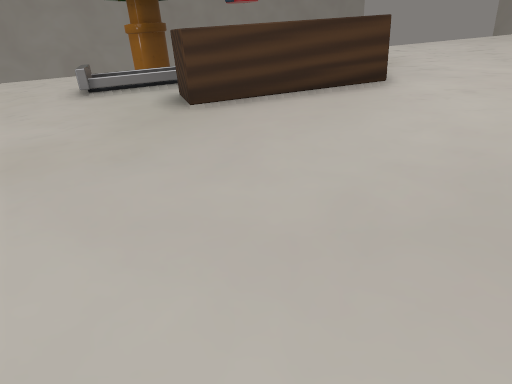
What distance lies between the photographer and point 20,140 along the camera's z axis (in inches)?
13.26

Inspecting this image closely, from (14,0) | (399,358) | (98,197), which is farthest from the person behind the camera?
(14,0)

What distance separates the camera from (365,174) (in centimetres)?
21.1

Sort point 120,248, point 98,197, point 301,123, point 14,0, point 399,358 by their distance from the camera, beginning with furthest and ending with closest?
point 14,0 → point 301,123 → point 98,197 → point 120,248 → point 399,358

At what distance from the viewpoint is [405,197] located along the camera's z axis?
18.1 cm

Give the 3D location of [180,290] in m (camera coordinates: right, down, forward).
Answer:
(-0.026, 0.034, 0.127)

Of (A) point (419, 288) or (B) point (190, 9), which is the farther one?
(B) point (190, 9)

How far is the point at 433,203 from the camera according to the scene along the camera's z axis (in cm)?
17.3

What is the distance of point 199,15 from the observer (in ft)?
12.735

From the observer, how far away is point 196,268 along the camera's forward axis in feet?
0.453

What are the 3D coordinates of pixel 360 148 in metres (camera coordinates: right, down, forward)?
(0.073, -0.030, 0.253)

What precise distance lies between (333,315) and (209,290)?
0.042 m

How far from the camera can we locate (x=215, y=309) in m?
0.117

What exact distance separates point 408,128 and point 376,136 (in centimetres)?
3.4

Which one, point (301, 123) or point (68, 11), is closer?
point (301, 123)

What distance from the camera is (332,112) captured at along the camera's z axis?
0.359 m

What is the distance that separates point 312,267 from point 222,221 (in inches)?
2.10

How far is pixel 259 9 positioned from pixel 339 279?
174.53 inches

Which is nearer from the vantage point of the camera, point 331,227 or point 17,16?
point 331,227

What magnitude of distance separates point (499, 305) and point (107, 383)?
0.376 ft

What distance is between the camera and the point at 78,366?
10.0 centimetres

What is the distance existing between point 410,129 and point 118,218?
227mm

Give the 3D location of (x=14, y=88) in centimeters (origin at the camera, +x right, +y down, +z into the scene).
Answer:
(-48.2, -20.7, 72.8)
